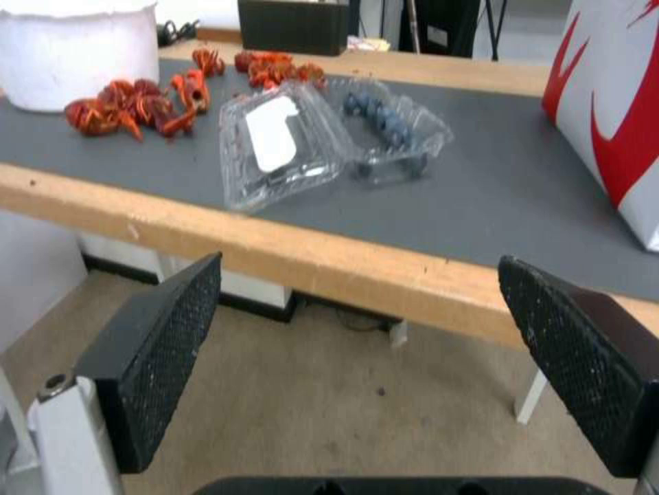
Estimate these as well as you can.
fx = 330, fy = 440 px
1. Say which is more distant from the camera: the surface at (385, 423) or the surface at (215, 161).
the surface at (385, 423)
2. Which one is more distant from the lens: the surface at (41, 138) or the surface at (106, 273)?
the surface at (106, 273)
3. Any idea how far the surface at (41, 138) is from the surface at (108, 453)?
46.6 centimeters
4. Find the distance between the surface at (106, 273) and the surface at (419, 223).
163.5 centimeters
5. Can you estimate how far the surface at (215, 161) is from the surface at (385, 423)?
87.0 centimeters
